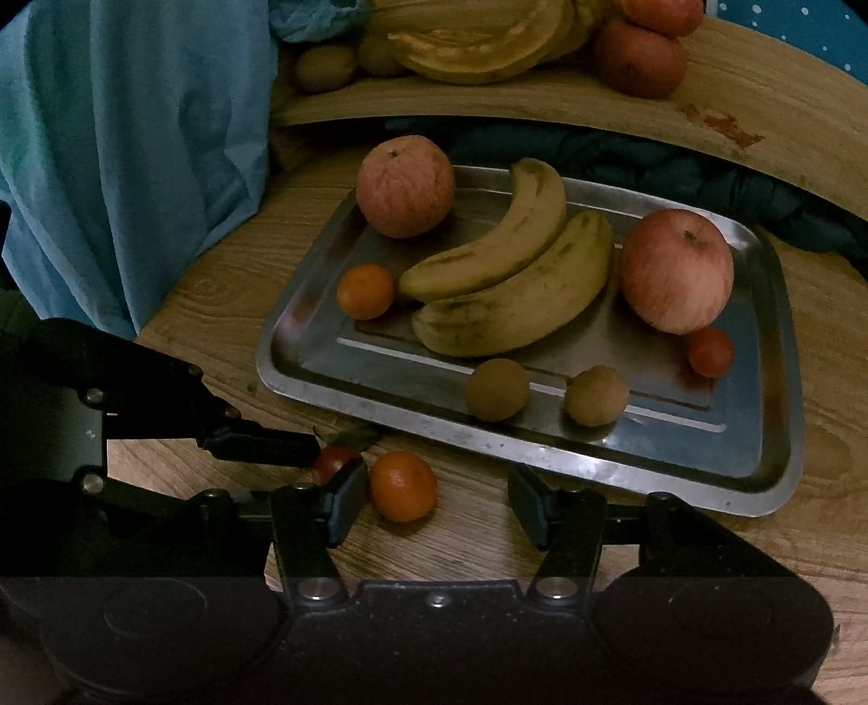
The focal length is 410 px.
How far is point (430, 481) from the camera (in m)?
0.163
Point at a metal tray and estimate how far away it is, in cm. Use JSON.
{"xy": [725, 444], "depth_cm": 15.9}
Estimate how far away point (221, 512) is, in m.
0.076
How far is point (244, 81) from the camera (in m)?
0.254
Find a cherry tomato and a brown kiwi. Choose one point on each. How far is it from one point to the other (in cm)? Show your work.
Cherry tomato: pixel (709, 346), depth ≈ 16.5 cm
Brown kiwi: pixel (498, 385), depth ≈ 17.3 cm
Difference in the image plane ≈ 10.6 cm
Depth difference = 17.3 - 16.5 = 0.8 cm
Straight-line distance = √(difference in the image plane² + depth difference²) = √(10.6² + 0.8²) = 10.6 cm
